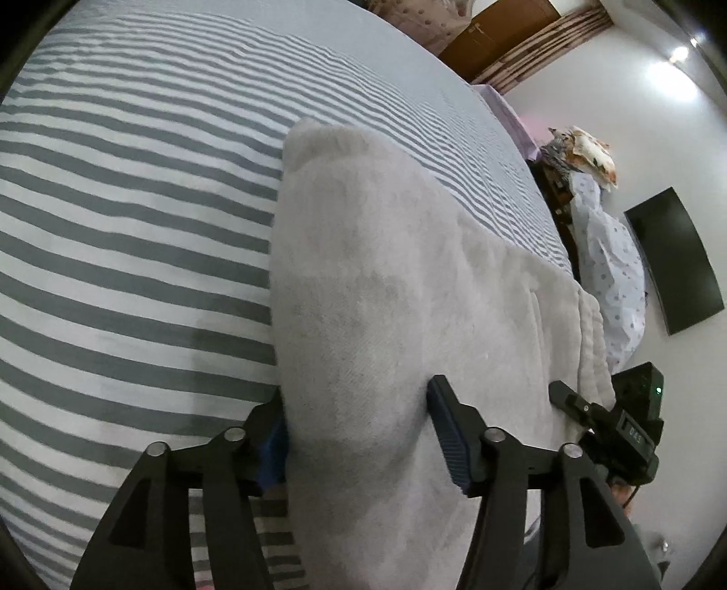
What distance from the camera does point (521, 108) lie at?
2282 millimetres

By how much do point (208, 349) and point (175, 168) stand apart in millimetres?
96

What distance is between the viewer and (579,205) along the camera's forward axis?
4.359 ft

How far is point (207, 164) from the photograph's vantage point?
0.122 meters

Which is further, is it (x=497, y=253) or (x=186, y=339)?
(x=497, y=253)

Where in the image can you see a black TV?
[673,263]

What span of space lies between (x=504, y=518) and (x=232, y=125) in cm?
22.2

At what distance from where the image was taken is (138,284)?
8.8cm

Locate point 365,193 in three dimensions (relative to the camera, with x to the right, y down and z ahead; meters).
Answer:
(0.001, -0.046, 0.109)

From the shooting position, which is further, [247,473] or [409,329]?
[409,329]

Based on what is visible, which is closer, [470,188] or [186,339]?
[186,339]

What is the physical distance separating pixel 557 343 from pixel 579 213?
5.777 ft

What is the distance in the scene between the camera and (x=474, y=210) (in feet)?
0.967

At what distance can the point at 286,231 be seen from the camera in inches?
4.24

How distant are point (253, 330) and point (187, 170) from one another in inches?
3.65

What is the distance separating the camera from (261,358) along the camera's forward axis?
0.114 metres

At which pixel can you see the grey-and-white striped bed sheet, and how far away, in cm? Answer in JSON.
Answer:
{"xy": [136, 204], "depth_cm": 9.3}

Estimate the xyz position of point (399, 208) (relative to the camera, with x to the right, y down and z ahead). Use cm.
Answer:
(1.7, -4.5, 12.5)

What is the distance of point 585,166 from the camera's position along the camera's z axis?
1.375 m
